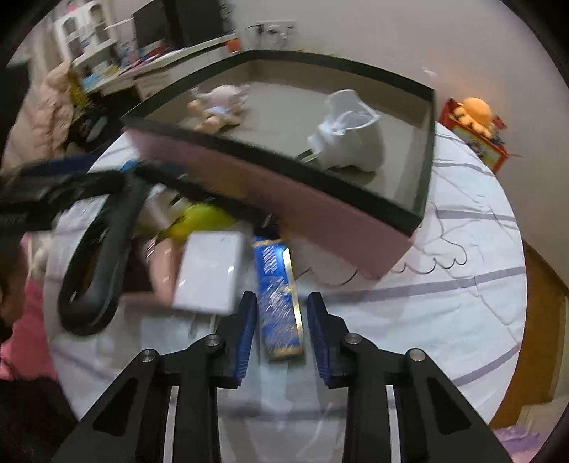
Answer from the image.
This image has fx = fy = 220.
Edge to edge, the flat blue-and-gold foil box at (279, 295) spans 2.1 cm.
